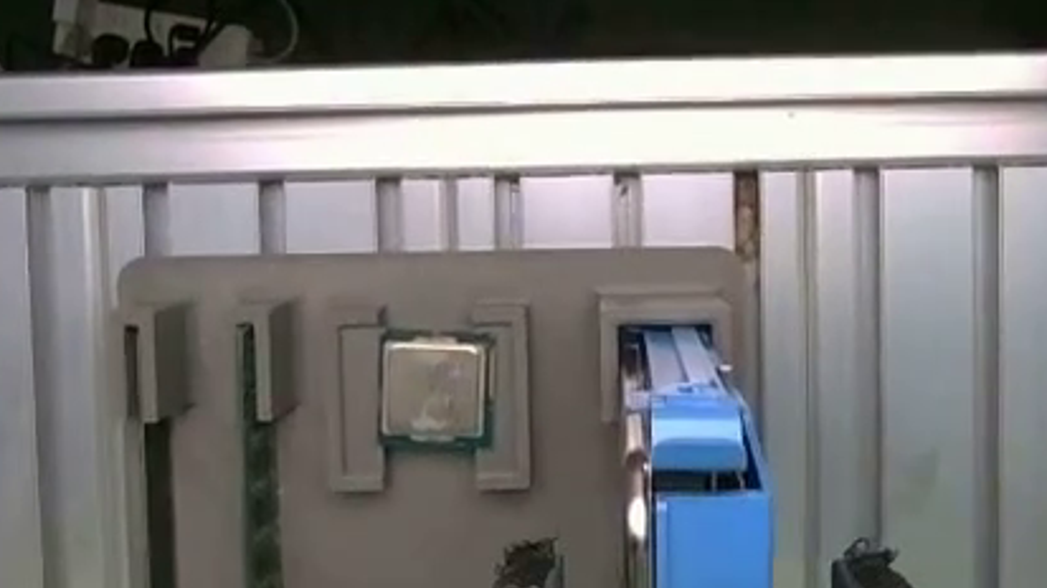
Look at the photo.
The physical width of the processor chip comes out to 1.3 inches.
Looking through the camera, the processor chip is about 12.5 inches away.
